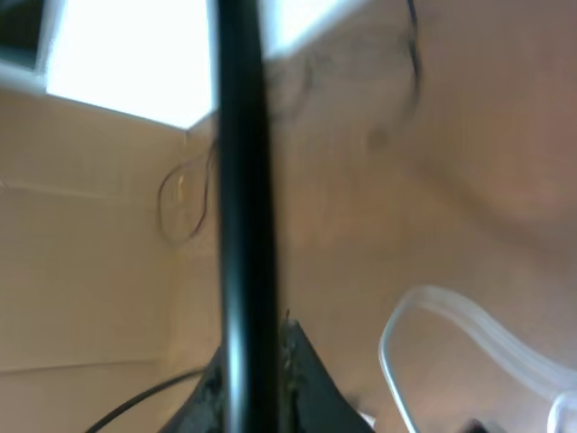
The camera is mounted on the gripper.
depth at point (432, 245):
43.9 cm
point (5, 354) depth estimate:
74.9 cm
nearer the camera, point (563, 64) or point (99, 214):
point (563, 64)
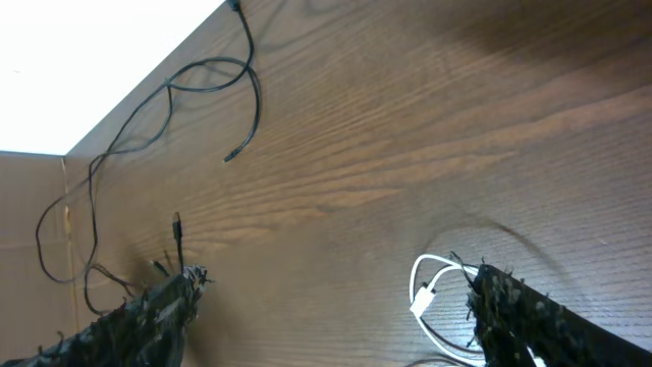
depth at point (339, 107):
37.0 cm
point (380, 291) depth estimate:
33.7 cm
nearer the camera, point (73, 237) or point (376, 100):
point (376, 100)
